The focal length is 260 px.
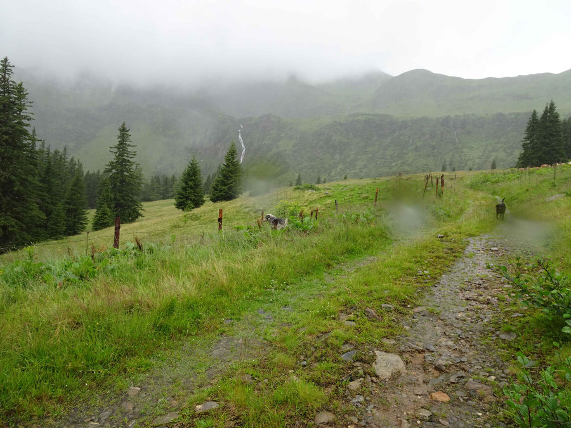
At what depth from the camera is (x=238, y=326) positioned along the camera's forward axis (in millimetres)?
4711

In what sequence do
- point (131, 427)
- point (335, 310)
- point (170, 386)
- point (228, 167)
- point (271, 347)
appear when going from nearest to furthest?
point (131, 427)
point (170, 386)
point (271, 347)
point (335, 310)
point (228, 167)

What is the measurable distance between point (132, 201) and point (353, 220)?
45863mm

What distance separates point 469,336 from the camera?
4113 mm

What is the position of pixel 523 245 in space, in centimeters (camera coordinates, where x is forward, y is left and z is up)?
(858, -773, -103)

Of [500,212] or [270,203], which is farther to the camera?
[270,203]

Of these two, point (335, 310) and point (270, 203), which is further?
point (270, 203)

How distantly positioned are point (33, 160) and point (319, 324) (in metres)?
45.9

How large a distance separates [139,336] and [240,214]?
22544mm

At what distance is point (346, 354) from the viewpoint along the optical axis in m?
3.67

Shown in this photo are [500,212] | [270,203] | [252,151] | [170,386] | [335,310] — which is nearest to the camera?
[170,386]

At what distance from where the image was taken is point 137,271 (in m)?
6.37

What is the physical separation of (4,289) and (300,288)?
6148mm

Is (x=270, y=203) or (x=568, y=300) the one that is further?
(x=270, y=203)

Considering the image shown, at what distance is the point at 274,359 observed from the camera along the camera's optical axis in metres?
3.66

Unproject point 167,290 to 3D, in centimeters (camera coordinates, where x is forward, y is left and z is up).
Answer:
(511, 227, -147)

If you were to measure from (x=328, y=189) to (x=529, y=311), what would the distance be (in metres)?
27.7

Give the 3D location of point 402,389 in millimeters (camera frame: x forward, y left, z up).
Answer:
(3086, -1367, -2044)

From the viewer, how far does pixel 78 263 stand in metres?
6.59

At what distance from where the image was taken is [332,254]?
8.52 m

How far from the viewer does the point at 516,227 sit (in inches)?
451

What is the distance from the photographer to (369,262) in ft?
26.6

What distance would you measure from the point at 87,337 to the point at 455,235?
12152 mm
